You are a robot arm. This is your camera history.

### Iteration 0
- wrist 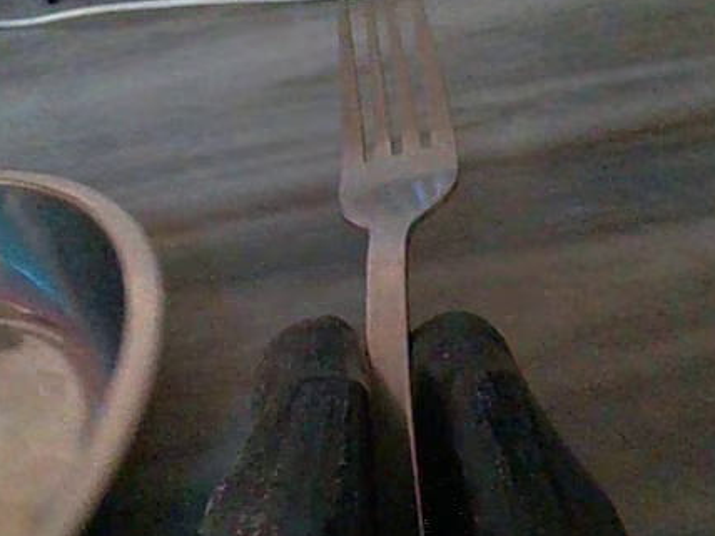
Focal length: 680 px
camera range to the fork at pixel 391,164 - 6.1 in
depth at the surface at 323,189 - 6.8 in

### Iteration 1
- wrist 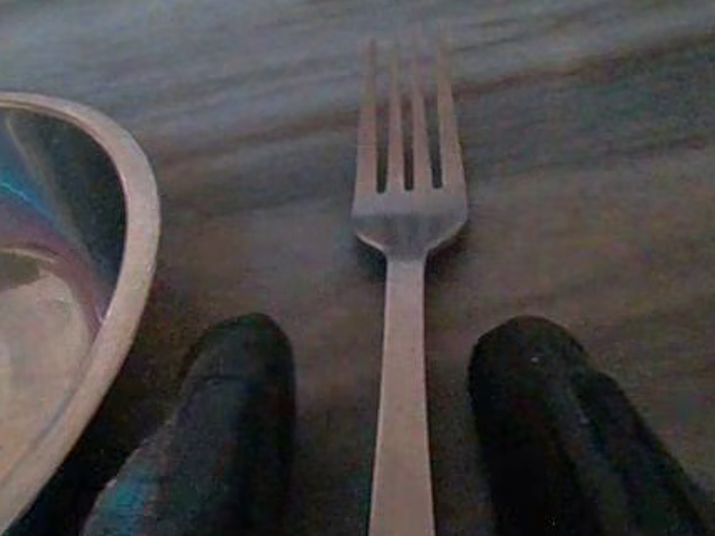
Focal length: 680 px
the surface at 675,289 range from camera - 4.4 in
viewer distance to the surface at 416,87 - 6.5 in

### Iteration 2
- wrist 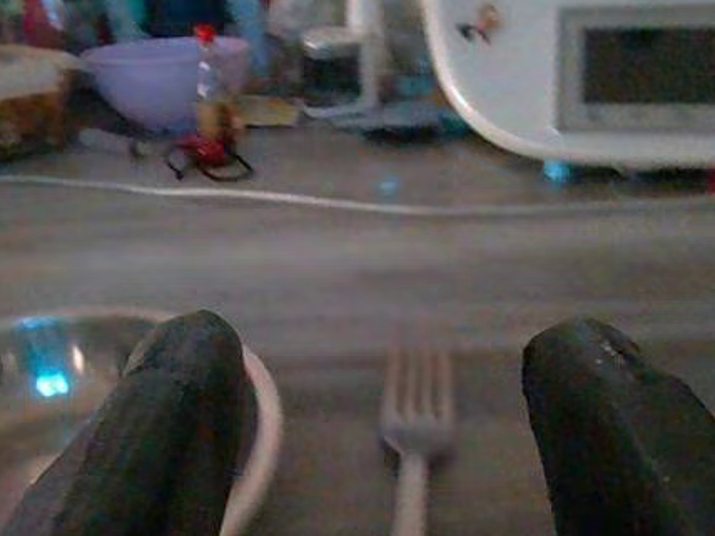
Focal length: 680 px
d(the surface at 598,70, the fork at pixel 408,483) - 12.5 in
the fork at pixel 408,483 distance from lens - 7.4 in
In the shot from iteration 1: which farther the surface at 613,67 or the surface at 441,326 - the surface at 613,67
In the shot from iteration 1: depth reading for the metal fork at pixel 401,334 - 4.2 in
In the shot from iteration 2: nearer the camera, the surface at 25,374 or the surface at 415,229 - the surface at 25,374
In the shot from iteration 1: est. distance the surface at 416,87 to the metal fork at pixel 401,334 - 3.2 in
